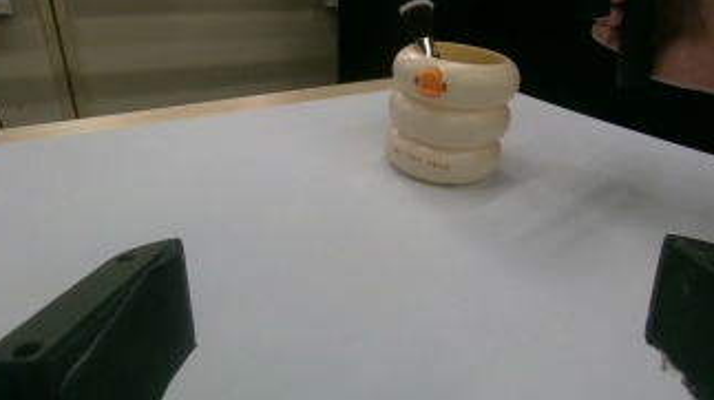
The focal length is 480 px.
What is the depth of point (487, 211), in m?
0.369
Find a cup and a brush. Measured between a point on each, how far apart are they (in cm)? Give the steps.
Cup: pixel (454, 87), depth: about 35.1 cm
Brush: pixel (418, 7), depth: about 38.5 cm
Gap across the image: about 7.7 cm
Depth gap = 38.5 - 35.1 = 3.4 cm
Distance = sqrt(gap across the image^2 + depth gap^2) = sqrt(7.7^2 + 3.4^2) = 8.4 cm
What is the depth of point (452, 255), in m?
0.312
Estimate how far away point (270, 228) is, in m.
0.318
